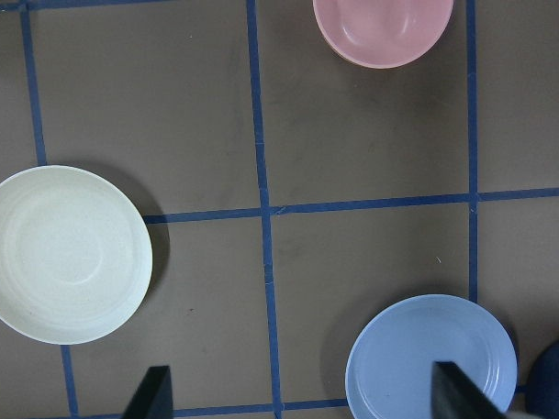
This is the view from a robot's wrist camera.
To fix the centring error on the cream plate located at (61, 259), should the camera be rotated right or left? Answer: left
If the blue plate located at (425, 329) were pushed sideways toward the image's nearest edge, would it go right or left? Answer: right
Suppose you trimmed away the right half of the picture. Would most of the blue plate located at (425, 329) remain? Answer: no
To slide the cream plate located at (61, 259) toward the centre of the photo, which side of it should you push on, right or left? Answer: left
